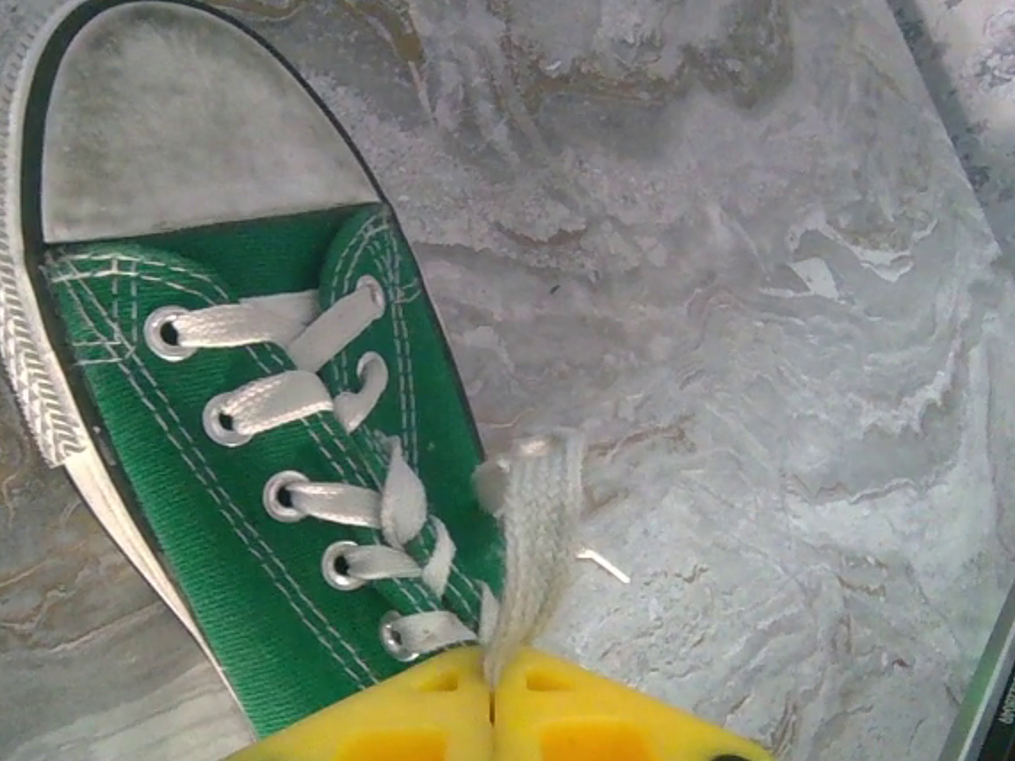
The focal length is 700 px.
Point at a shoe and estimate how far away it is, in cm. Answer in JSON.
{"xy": [225, 351], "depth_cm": 12.7}
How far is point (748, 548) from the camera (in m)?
0.258
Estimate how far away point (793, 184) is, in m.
0.330
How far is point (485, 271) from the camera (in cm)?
21.6
